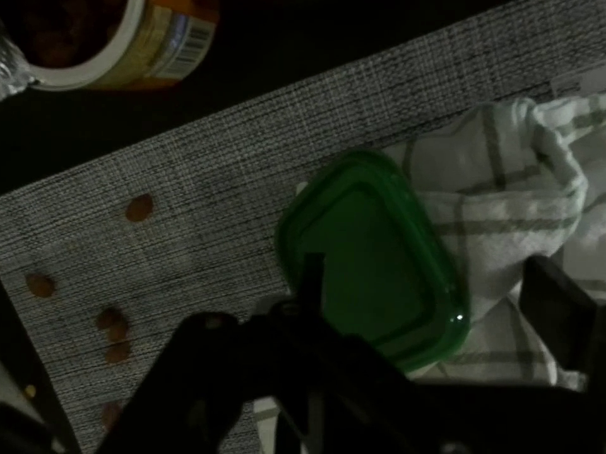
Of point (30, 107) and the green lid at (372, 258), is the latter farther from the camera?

no

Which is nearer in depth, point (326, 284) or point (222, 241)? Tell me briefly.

Comparing point (326, 284) and point (222, 241), the smaller distance from the camera belongs to point (326, 284).

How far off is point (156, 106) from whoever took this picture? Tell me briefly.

The camera sees point (156, 106) at a depth of 24.0 cm.

